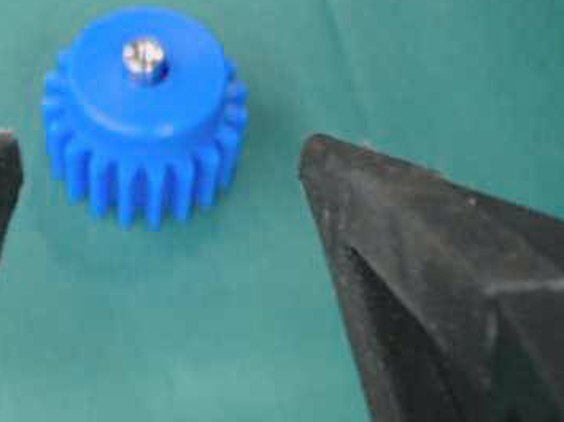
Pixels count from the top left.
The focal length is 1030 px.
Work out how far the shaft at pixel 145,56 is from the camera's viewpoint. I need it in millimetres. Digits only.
306

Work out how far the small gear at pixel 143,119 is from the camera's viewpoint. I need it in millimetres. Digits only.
301

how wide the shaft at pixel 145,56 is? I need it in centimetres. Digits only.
1.3

